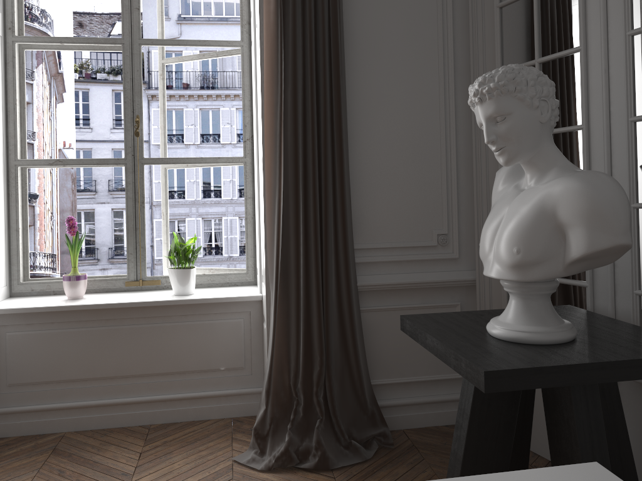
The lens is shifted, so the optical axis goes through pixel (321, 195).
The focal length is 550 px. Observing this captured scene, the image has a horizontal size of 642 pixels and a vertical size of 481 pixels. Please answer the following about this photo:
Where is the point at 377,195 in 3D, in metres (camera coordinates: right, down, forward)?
(0.30, 0.00, 2.95)

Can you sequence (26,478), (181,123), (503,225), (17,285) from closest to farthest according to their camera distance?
1. (503,225)
2. (26,478)
3. (17,285)
4. (181,123)

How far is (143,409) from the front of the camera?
10.1 feet

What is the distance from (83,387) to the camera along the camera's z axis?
3.03m

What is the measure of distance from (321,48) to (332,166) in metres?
0.59

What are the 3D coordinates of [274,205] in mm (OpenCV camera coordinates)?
(-231, 47, 2736)

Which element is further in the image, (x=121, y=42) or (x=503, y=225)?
(x=121, y=42)

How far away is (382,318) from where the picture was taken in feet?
9.64

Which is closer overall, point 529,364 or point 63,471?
point 529,364

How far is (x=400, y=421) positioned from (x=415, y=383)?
210 mm

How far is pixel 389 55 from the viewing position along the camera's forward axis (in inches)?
117

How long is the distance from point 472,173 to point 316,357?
4.22ft

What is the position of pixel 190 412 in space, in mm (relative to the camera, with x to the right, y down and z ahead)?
(-732, 1215, 3101)

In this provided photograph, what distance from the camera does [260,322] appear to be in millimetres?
3187

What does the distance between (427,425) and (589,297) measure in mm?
1156

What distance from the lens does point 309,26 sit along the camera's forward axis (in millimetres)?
2745

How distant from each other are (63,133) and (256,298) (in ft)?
12.7

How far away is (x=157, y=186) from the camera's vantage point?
6189mm

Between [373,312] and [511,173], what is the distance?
47.4 inches

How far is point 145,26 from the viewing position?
6.18 meters

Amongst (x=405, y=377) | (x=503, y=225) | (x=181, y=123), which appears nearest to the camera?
(x=503, y=225)

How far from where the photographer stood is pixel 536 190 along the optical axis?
1.78 meters

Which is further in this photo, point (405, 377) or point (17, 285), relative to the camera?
point (17, 285)
